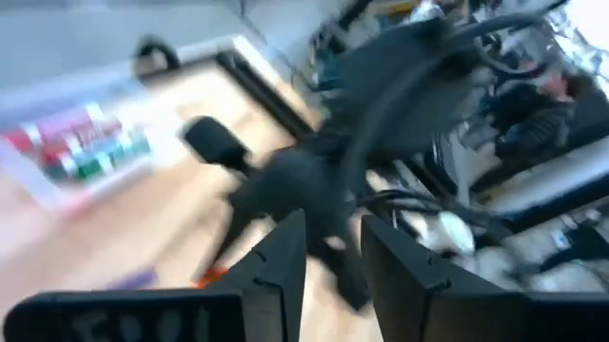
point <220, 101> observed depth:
633 mm.
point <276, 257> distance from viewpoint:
72 mm.
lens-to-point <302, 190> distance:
169 mm.
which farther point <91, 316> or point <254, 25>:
Point <254, 25>.
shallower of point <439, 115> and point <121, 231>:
Point <439, 115>.
